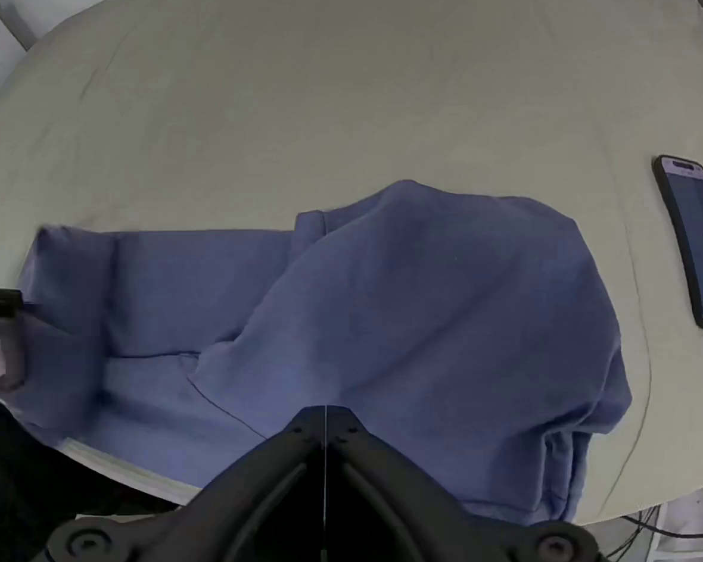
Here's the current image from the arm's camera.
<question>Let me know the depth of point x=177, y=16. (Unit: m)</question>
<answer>approximately 0.396 meters</answer>
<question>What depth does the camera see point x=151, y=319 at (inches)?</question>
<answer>approximately 8.2 inches</answer>
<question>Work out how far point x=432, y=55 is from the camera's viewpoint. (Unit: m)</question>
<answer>approximately 0.267 meters</answer>
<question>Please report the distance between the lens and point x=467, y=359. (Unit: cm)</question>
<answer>approximately 16.4 centimeters</answer>
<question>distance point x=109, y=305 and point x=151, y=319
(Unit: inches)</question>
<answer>approximately 1.8 inches</answer>
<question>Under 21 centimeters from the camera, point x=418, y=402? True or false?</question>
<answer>true</answer>
